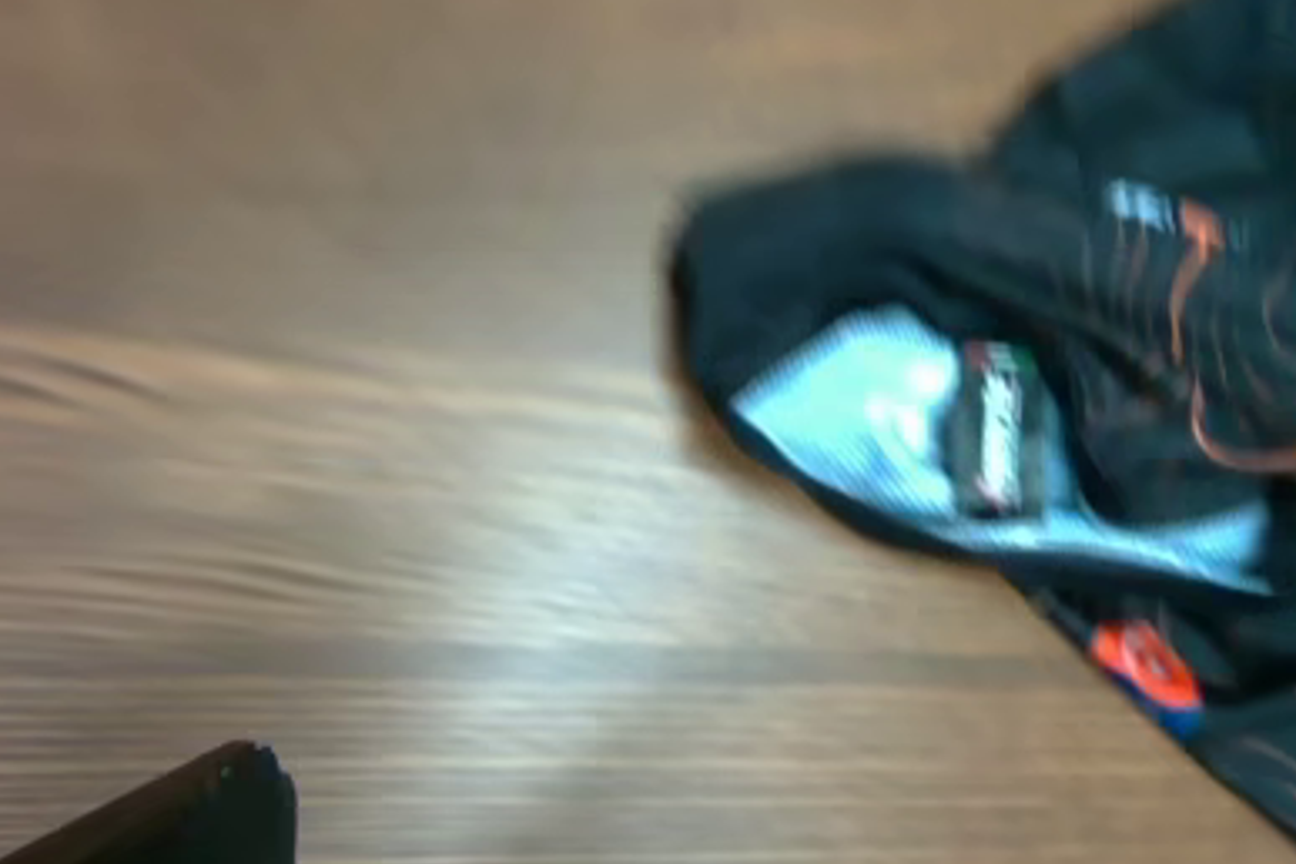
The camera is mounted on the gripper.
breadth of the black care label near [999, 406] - 3 cm
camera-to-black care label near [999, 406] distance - 32 cm
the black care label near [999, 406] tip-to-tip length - 5 cm
